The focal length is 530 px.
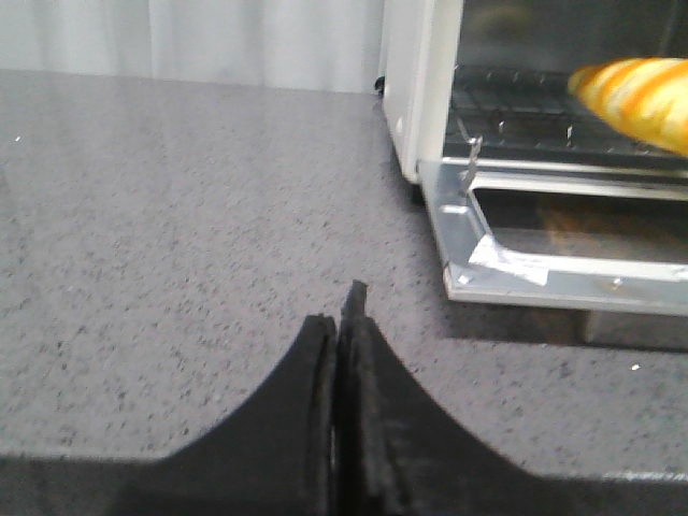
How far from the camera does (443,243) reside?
0.933ft

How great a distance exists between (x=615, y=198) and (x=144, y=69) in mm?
627

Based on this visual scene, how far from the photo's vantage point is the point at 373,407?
0.079 m

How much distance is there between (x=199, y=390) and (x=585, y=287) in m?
0.188

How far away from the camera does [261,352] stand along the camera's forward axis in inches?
9.96

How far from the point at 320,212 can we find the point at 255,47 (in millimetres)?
423

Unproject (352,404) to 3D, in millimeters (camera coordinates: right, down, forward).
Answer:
(1, 30, 93)

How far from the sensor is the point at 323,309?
286mm

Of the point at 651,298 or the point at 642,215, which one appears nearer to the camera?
the point at 651,298

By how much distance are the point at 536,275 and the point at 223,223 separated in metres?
0.212

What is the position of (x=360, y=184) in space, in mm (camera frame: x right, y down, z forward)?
(13, -43, 449)

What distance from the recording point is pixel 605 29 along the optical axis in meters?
0.553

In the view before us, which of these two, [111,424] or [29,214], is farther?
[29,214]

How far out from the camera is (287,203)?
0.406m

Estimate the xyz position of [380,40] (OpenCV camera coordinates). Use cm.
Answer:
(4.8, -26.6, 72.7)

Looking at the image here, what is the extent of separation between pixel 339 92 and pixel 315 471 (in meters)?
0.719

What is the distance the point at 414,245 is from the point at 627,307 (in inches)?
5.44

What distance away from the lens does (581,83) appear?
392 mm

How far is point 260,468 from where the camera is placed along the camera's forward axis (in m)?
0.061

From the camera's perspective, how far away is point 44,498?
0.661ft

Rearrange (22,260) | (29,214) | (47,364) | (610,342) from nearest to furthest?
(47,364)
(610,342)
(22,260)
(29,214)

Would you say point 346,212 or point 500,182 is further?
point 346,212

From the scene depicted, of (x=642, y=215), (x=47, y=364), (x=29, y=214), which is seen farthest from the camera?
(x=642, y=215)
